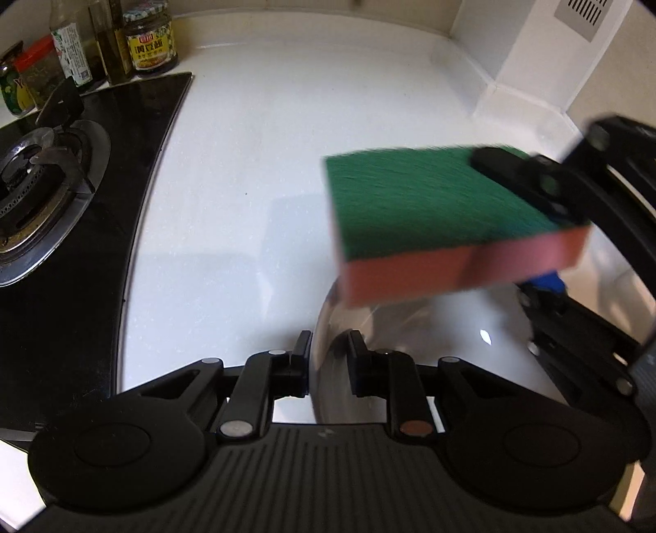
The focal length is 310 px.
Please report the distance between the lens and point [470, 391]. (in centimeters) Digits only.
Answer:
7.1
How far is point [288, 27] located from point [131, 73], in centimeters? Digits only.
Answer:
22.0
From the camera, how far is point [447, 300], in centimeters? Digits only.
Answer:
18.6
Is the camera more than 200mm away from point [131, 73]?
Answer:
Yep
